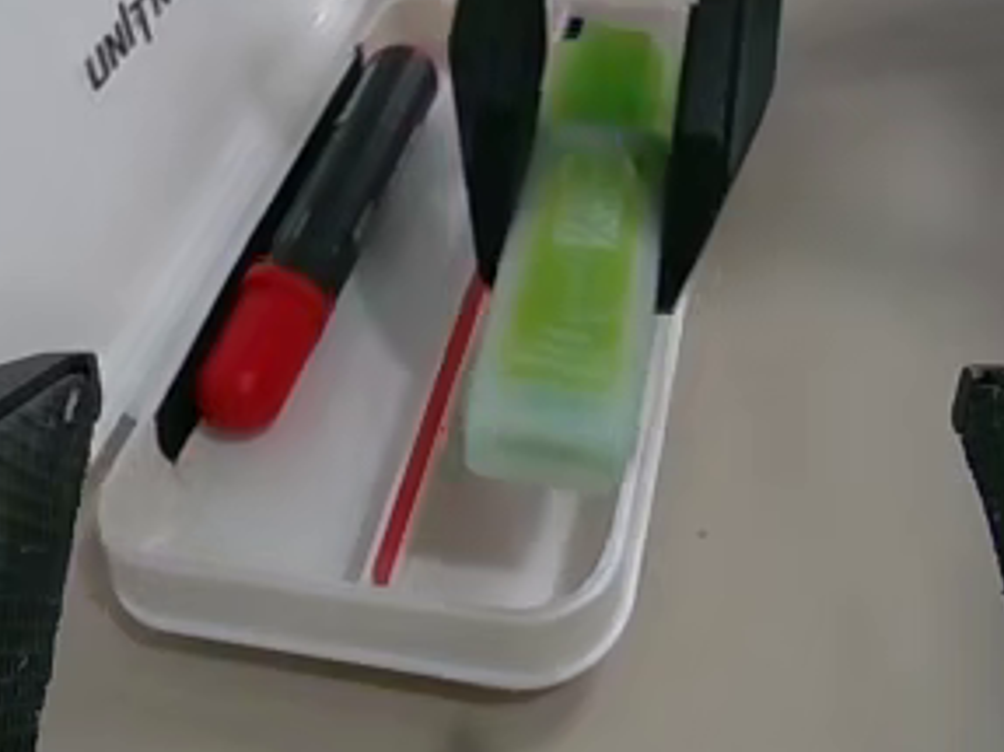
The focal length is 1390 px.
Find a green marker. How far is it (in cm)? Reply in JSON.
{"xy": [571, 264], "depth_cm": 22.3}
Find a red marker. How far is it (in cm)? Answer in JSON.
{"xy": [309, 257], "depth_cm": 27.3}
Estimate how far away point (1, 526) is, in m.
0.083
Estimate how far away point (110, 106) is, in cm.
25.7
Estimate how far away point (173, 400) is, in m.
0.258
